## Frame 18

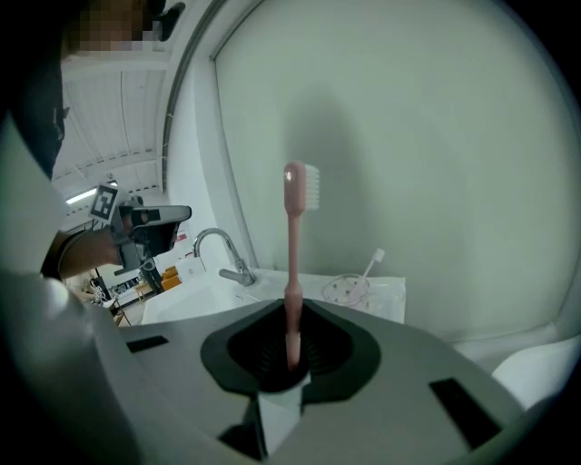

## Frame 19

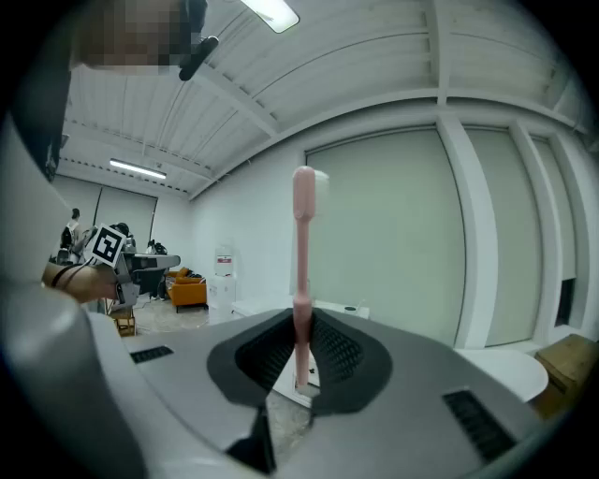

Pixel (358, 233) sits 123.4 cm from the camera.
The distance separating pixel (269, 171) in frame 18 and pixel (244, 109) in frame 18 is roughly 38.6 cm.
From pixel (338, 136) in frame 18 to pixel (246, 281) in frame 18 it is 58.1 cm.
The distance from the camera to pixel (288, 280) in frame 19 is 138.3 cm.
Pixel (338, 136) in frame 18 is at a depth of 33.7 cm.
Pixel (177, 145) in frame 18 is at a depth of 101.2 cm.
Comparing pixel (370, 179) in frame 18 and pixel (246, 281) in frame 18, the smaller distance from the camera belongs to pixel (370, 179) in frame 18.
